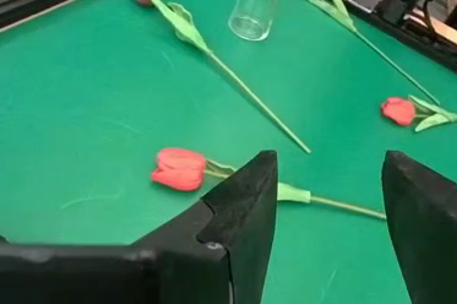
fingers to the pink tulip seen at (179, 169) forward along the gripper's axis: 22 cm
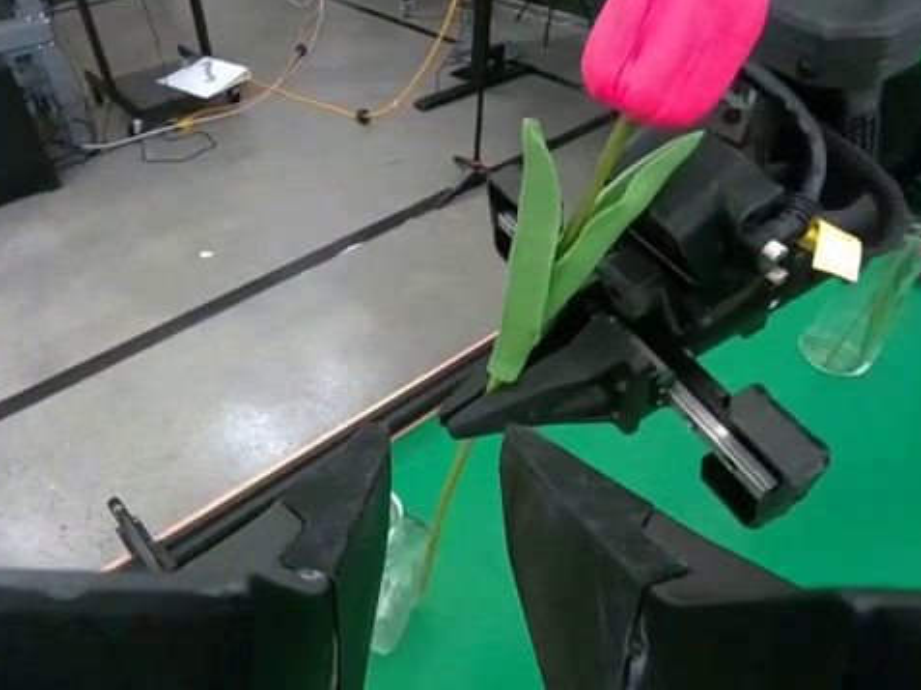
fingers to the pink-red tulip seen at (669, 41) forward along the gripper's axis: 7 cm
